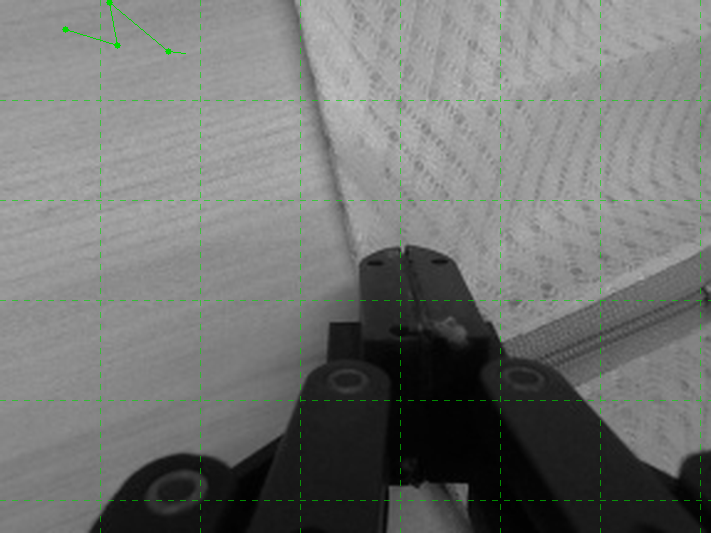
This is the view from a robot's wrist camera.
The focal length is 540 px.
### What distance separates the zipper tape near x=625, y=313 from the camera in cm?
10.6 centimeters

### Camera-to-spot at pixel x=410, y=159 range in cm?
11.7 centimeters

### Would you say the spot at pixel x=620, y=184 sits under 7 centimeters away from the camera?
no

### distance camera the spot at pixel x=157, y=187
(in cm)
11.0 centimeters

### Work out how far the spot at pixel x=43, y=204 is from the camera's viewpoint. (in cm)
10.6 centimeters

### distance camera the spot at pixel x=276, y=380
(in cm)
11.3 centimeters

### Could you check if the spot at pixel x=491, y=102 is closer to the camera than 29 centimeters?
yes

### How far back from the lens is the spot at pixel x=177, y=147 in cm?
11.1 centimeters

